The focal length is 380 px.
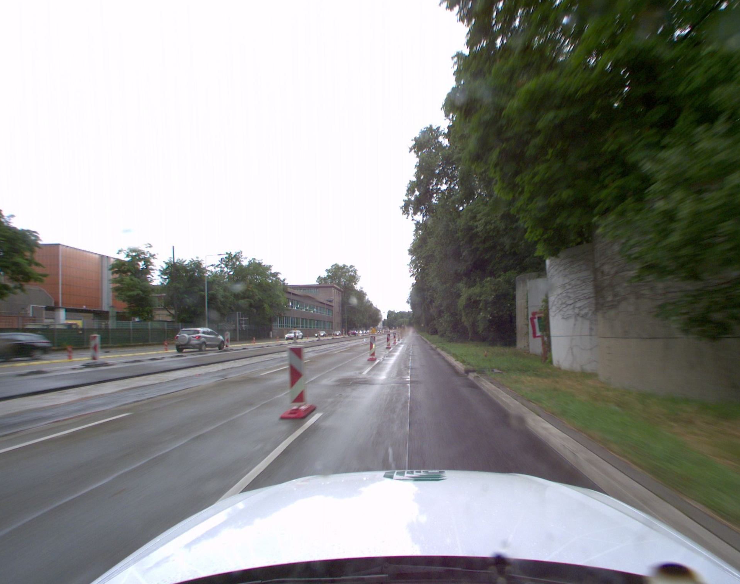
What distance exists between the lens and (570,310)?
12374mm

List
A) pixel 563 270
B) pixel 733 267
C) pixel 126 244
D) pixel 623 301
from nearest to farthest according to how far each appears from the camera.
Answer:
pixel 733 267 → pixel 623 301 → pixel 563 270 → pixel 126 244

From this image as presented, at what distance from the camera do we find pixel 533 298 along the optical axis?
20.2 metres

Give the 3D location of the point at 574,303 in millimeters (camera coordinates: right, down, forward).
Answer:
(7059, 382, 12211)

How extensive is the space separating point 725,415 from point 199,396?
10238 mm

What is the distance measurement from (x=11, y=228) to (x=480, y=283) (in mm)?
31117

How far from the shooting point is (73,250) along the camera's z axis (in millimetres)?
57472

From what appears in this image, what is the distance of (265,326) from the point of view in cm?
7057

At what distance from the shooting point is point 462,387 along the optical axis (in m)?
9.19

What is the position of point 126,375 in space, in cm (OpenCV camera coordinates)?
(-779, 272, 1293)

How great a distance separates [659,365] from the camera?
23.6 ft

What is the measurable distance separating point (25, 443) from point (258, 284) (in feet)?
204

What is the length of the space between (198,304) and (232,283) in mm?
10654

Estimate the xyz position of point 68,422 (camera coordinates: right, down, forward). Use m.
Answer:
(-4.90, 2.15, 6.60)

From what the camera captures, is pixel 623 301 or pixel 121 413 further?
pixel 623 301

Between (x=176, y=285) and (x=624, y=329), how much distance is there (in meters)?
47.3

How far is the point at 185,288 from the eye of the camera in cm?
4729

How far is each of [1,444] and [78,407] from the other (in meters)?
2.64

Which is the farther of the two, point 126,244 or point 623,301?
point 126,244

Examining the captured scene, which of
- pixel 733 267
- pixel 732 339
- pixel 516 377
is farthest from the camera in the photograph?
pixel 516 377

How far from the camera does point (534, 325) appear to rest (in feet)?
65.9

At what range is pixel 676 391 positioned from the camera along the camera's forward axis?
6830mm
